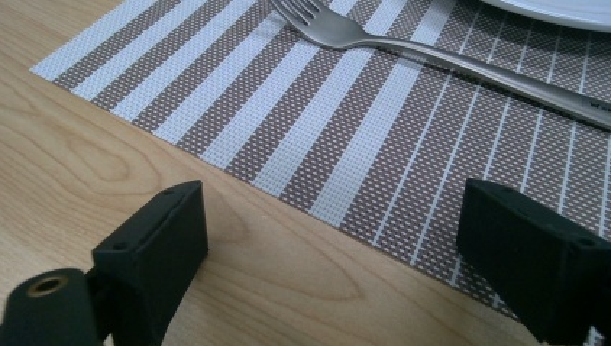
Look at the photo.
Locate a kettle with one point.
This image doesn't seem to have a kettle in it.
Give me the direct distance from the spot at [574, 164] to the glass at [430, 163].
There isn't a glass in this view.
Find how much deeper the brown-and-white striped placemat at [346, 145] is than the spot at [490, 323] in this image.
Along the optical axis, the brown-and-white striped placemat at [346, 145] is offset behind the spot at [490, 323] by 2.9 centimeters.
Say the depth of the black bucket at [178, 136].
I can't find the black bucket in this picture.
